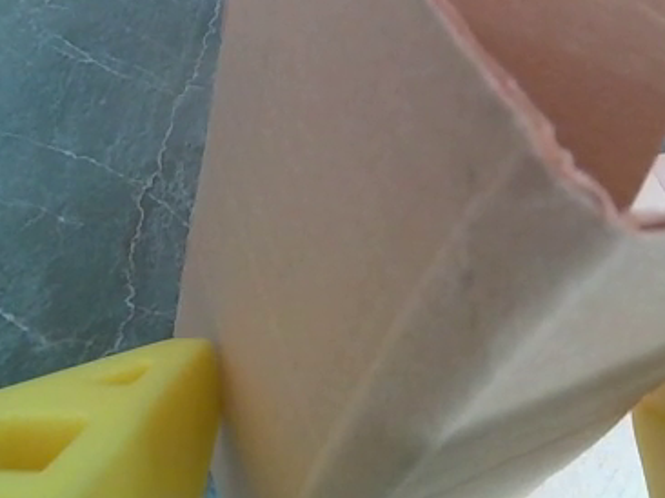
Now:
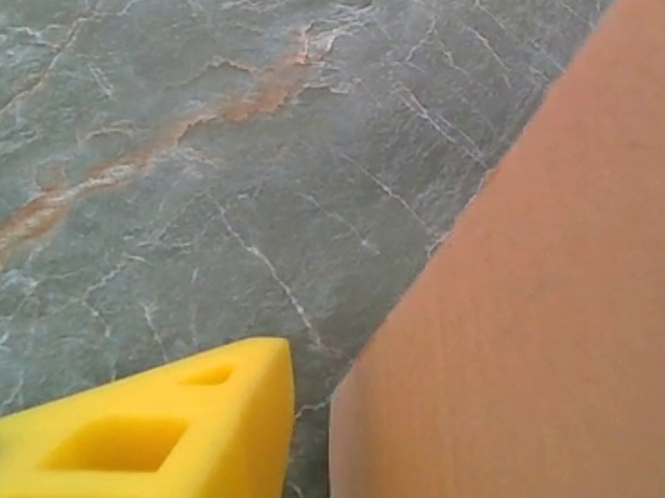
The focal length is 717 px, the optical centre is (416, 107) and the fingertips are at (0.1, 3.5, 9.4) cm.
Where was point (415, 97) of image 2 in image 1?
[70, 42]
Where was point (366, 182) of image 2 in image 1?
[42, 154]
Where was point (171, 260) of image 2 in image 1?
out of view
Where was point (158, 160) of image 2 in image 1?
out of view
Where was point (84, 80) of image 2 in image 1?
out of view
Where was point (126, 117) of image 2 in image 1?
out of view
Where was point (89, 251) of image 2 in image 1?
out of view
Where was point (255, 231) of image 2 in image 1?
out of view
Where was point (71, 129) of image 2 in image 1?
out of view
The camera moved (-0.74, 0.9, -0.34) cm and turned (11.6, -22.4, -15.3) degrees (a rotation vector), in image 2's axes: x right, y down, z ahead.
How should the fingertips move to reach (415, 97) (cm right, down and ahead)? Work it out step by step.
Match in image 1: (70, 42)
Lens distortion: small
With the camera's turn undone = (70, 42) rotated by (-11.6, 22.4, 15.3) degrees = (380, 142)
Shift in y = 142 - 97 = 45 px
Pixels from centre = 142 - 107 = 35 px
Depth = (focal length × move down - pixels from centre × move ahead) / shift = (717 × 0.9 - 35 × (-0.34)) / 45 = (645.3 - (-11.9)) / 45 = 657.2 / 45 = 14.6 cm
Right of the camera = (x - centre x) × depth / focal length = (415 - 416) × 14.6 / 717 = 0.0 cm
Down from the camera = (y - centre y) × depth / focal length = (97 - 107) × 14.6 / 717 = -0.2 cm
From the fingertips = (right, down, depth) - fingertips = (0.0, -0.2, 14.6) - (0.1, 3.5, 9.4) = (-0.1, -3.7, 5.2) cm
Would closing now pinch that exact spot? no
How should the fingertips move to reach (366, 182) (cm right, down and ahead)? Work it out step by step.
Match in image 1: (42, 154)
Lens distortion: small
With the camera's turn undone = (42, 154) rotated by (-11.6, 22.4, 15.3) degrees = (328, 233)
Shift in y = 233 - 182 = 51 px
Pixels from centre = 233 - 107 = 126 px
Depth = (focal length × move down - pixels from centre × move ahead) / shift = (717 × 0.9 - 126 × (-0.34)) / 51 = (645.3 - (-42.84)) / 51 = 688.14 / 51 = 13.5 cm
Right of the camera = (x - centre x) × depth / focal length = (366 - 416) × 13.5 / 717 = -0.9 cm
Down from the camera = (y - centre y) × depth / focal length = (182 - 107) × 13.5 / 717 = 1.4 cm
From the fingertips = (right, down, depth) - fingertips = (-0.9, 1.4, 13.5) - (0.1, 3.5, 9.4) = (-1.0, -2.1, 4.1) cm
Would closing now pinch that exact spot? no
